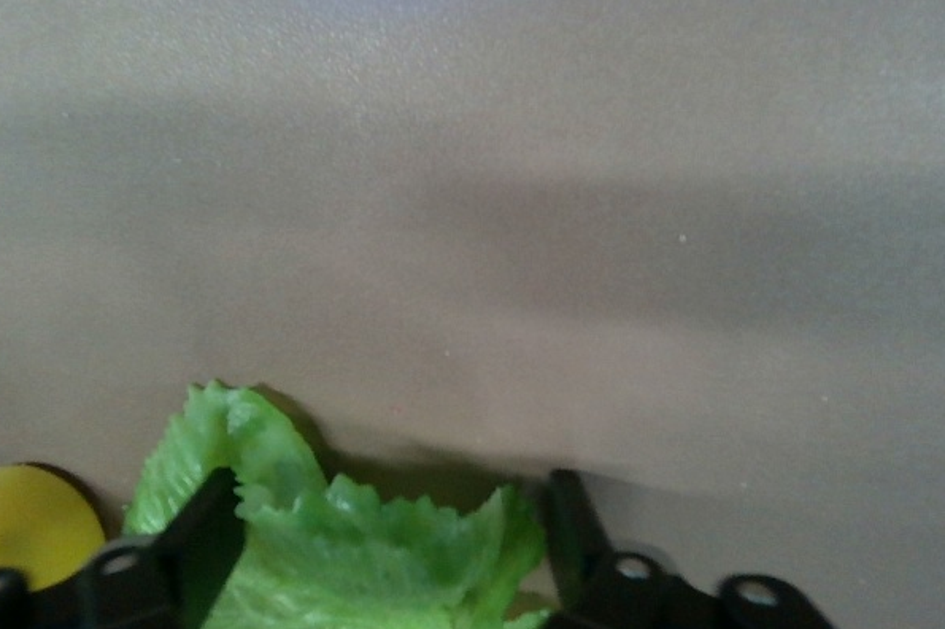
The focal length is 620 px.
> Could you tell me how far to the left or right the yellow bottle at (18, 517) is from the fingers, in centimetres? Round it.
10 left
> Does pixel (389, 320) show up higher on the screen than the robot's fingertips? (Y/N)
Y
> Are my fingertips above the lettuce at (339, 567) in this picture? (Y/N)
Y
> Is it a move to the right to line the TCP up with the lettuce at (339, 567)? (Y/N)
N
